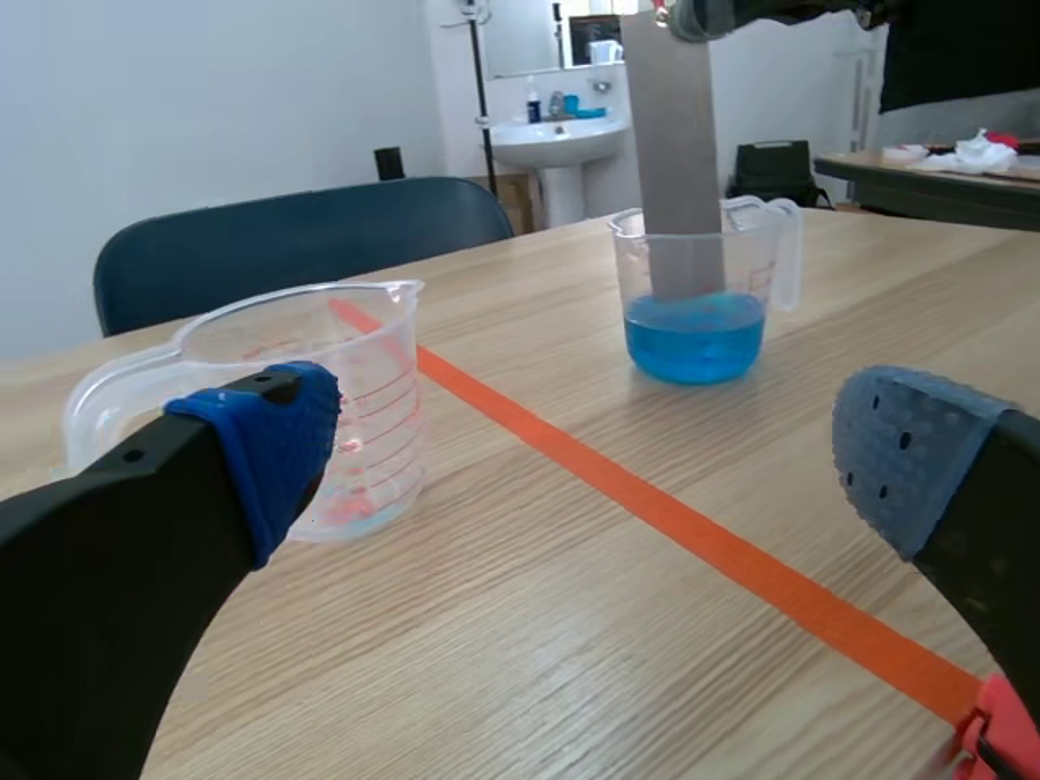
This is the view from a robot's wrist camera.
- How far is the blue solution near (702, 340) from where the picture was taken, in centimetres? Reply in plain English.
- From the lens, the blue solution near (702, 340) is about 33.7cm away.
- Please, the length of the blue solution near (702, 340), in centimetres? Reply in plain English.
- The object referred to as the blue solution near (702, 340) is roughly 7.3cm long.
